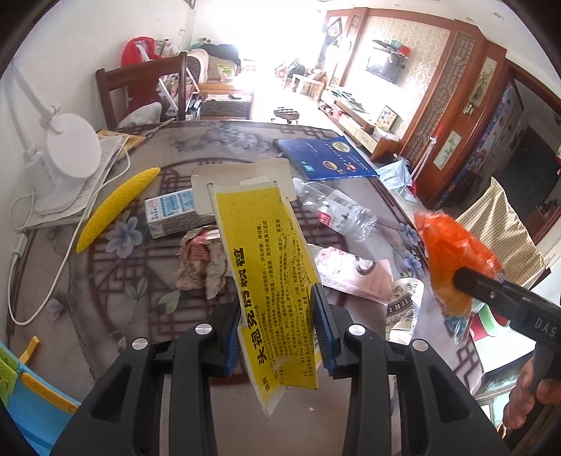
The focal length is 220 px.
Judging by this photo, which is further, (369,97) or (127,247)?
(369,97)

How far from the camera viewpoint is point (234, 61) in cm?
238.5

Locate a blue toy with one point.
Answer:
[27, 396]

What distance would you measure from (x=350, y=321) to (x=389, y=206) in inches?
18.79

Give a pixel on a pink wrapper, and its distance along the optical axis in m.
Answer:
(354, 274), 0.265 m

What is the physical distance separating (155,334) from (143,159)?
0.386 metres

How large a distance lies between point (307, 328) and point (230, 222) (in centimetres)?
6.2

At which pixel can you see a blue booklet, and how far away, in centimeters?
(323,158), 53.2 centimeters

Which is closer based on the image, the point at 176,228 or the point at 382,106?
the point at 176,228

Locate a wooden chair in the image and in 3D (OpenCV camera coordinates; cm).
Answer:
(140, 91), at (-56.7, -58.4, 58.0)

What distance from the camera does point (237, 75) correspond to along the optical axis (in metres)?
2.615

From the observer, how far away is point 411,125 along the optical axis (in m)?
2.009

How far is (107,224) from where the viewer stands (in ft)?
0.875

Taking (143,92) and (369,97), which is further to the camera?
(369,97)

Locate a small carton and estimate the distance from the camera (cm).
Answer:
(172,210), 28.0 cm

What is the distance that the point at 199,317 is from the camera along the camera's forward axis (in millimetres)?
236

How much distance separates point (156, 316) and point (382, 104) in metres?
3.420

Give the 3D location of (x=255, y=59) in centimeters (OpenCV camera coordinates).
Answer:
(-60.5, -429.6, 390.0)

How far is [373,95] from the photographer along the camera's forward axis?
2.566 metres

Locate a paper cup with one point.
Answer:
(403, 309)

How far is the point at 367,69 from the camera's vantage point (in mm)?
2437

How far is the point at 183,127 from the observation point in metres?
0.520

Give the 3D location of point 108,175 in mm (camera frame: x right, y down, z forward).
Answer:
(-370, -131, 339)
